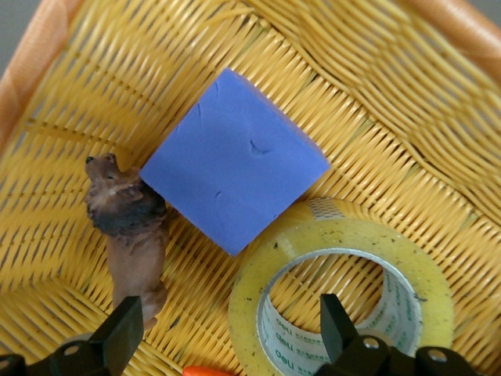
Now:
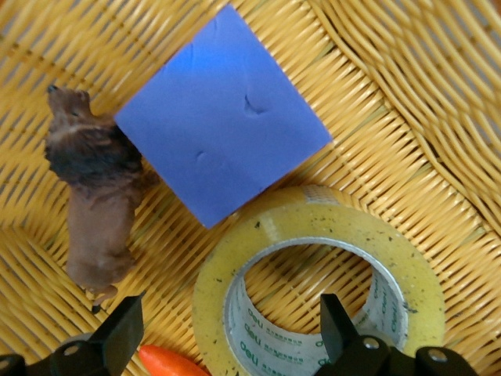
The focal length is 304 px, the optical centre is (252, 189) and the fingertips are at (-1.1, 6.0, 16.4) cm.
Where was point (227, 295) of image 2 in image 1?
[258, 311]
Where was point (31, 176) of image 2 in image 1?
[62, 229]
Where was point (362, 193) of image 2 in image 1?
[362, 198]
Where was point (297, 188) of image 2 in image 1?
[303, 203]
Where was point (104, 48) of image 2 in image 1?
[114, 108]
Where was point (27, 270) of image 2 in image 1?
[70, 315]
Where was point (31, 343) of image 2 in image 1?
out of view
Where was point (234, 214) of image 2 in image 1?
[255, 240]
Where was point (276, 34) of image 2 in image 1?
[264, 70]
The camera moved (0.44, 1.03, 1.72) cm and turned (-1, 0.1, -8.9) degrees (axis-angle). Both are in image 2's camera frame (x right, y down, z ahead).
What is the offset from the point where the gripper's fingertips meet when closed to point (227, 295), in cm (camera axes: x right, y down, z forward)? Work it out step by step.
Same point in image 1: (258, 311)
Lens distortion: small
Without the rotation = (258, 311) rotated by (1, -0.1, 8.9) degrees = (239, 304)
Parallax in x = 239 - 227 = 12 px
Pixels from centre = 239 - 252 = -13 px
Depth = (focal length * move right - pixels from centre * move ahead) / parallax = (304 * 0.44 - (-13) * 1.72) / 12 = (133.76 - (-22.36)) / 12 = 156.12 / 12 = 13.0 cm
Right of the camera = (x - centre x) * depth / focal length = (227 - 252) * 13.0 / 304 = -1.1 cm
Down from the camera = (y - centre y) * depth / focal length = (295 - 189) * 13.0 / 304 = 4.5 cm
From the fingertips = (right, down, depth) - fingertips = (-1.1, 4.5, 13.0) - (-1.1, 6.0, 16.4) = (0.0, -1.5, -3.4) cm
If I closed now, would that point be between the fingertips? maybe
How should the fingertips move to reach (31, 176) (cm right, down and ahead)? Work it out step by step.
Same point in image 1: (62, 229)
Lens distortion: small
Without the rotation = (62, 229) rotated by (1, -0.1, 8.9) degrees = (58, 194)
Parallax in x = 58 - 31 = 27 px
Pixels from centre = 58 - 252 = -194 px
Depth = (focal length * move right - pixels from centre * move ahead) / parallax = (304 * 0.44 - (-194) * 1.72) / 27 = (133.76 - (-333.68)) / 27 = 467.44 / 27 = 17.3 cm
Right of the camera = (x - centre x) * depth / focal length = (31 - 252) * 17.3 / 304 = -12.6 cm
Down from the camera = (y - centre y) * depth / focal length = (176 - 189) * 17.3 / 304 = -0.7 cm
From the fingertips = (right, down, depth) - fingertips = (-12.6, -0.7, 17.3) - (-1.1, 6.0, 16.4) = (-11.5, -6.7, 0.9) cm
If I closed now, would that point be between the fingertips? no
